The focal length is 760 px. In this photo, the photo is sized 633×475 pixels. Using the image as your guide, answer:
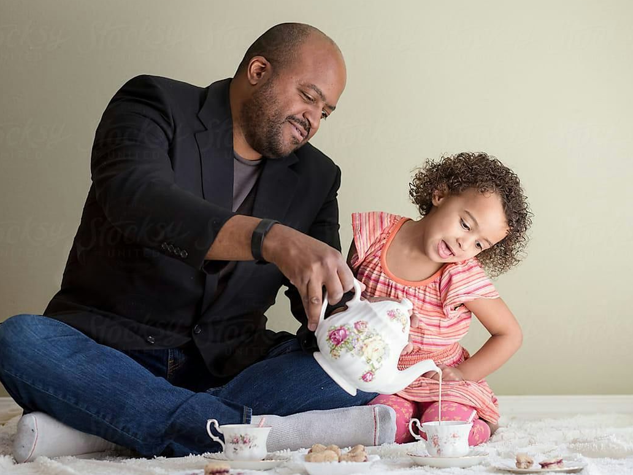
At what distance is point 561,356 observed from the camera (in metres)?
2.63

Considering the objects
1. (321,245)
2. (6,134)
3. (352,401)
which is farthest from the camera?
(6,134)

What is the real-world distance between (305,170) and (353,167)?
0.67 meters

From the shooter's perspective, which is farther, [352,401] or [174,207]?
[352,401]

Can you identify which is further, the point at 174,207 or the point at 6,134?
the point at 6,134

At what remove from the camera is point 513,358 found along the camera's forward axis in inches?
104

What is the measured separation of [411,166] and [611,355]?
3.16ft

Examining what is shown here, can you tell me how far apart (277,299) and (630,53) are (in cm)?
149

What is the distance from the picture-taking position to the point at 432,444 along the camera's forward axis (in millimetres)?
1336

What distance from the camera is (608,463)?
1.29 m

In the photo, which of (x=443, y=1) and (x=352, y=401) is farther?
(x=443, y=1)

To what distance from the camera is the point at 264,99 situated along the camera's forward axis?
1.83 m

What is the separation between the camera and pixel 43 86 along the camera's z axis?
2.52 m

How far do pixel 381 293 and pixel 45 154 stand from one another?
125cm

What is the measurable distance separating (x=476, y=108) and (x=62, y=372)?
170cm

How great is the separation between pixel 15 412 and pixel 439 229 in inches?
55.8

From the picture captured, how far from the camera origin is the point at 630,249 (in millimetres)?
2632

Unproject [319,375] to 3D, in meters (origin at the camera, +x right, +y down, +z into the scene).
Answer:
(0.01, 0.30, 1.63)

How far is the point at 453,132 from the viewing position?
8.54 feet

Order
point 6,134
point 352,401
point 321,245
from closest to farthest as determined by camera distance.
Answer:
point 321,245 < point 352,401 < point 6,134

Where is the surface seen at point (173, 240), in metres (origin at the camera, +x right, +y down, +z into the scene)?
(-0.25, 0.01, 1.31)

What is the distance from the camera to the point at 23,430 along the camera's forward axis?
4.68 feet

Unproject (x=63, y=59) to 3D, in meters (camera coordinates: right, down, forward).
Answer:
(-0.83, -0.58, 2.52)
